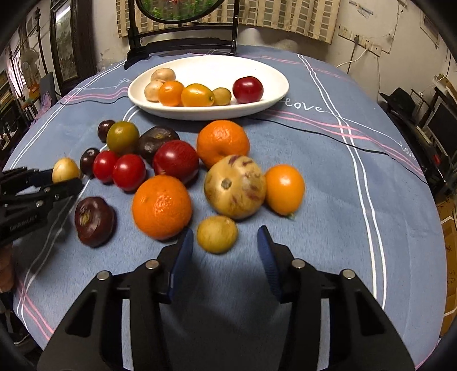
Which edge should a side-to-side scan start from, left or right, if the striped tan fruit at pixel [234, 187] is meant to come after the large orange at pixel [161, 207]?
left
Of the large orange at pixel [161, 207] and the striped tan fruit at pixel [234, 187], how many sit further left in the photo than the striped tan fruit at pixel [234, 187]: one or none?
one
